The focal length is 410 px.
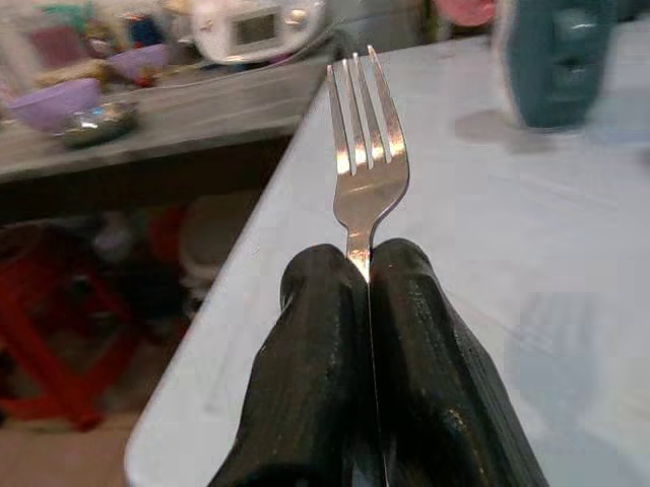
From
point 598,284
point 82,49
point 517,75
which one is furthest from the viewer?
point 82,49

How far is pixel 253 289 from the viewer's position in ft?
0.816

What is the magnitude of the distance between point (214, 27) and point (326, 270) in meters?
0.944

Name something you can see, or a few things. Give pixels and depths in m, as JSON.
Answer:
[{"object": "silver fork", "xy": [366, 152], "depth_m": 0.127}]

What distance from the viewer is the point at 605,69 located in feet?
0.854

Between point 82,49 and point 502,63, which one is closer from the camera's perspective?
point 502,63

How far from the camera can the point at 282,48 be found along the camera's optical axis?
2.697 feet

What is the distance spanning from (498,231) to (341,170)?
0.491 feet

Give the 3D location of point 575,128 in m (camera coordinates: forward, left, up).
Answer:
(0.325, -0.201, 0.086)

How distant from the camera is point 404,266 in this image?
7.9cm

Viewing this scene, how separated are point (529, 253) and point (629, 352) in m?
0.070

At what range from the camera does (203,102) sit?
72.5 cm

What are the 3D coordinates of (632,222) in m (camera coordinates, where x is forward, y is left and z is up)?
(0.217, -0.165, 0.007)

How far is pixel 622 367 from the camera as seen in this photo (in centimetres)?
15.2

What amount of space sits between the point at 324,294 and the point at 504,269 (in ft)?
0.549

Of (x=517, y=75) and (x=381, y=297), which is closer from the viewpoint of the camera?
(x=381, y=297)

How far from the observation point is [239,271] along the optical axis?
270 millimetres

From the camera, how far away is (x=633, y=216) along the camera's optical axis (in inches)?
8.69
